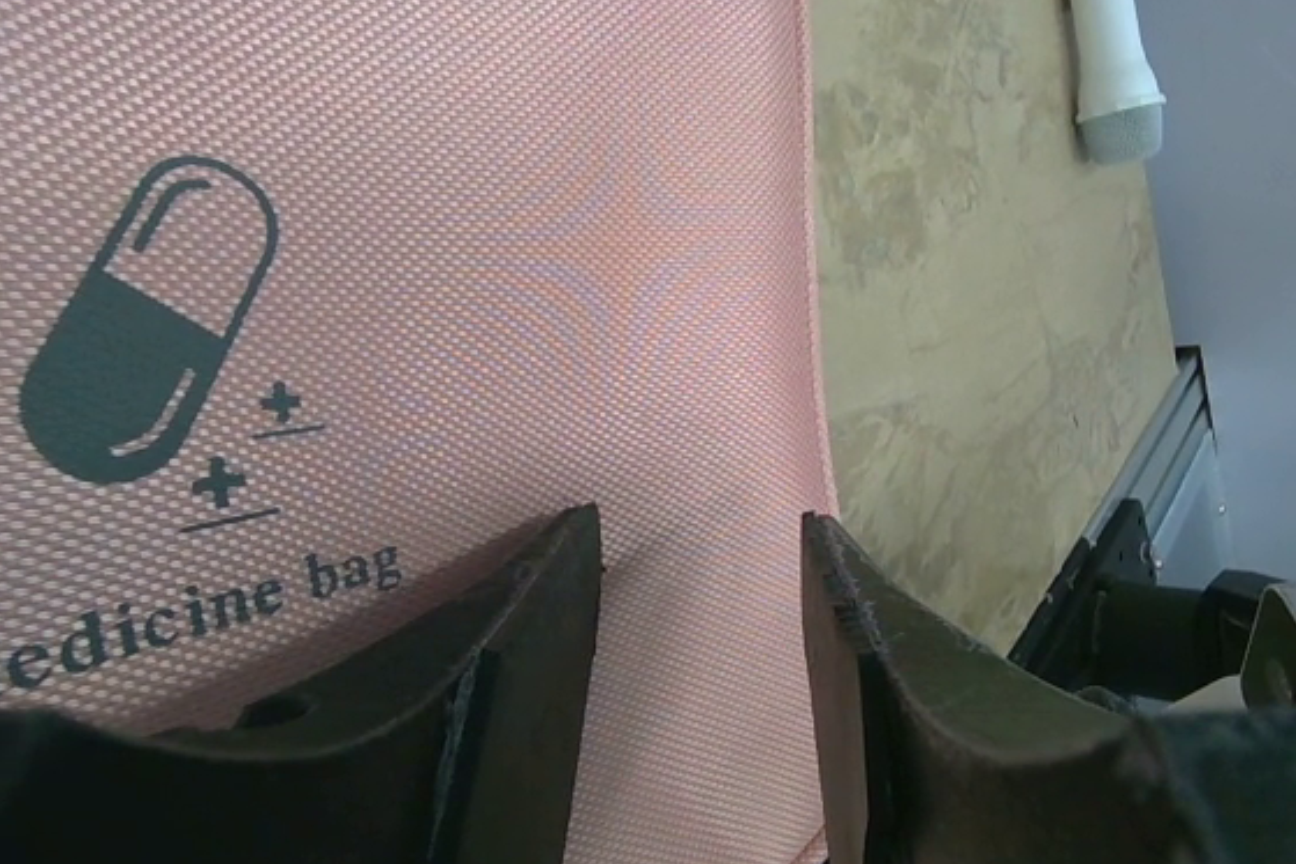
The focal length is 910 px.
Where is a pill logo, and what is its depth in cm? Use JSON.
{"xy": [124, 369], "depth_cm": 9.3}
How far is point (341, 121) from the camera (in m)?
0.112
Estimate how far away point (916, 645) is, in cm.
8.9
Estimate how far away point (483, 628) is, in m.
0.094
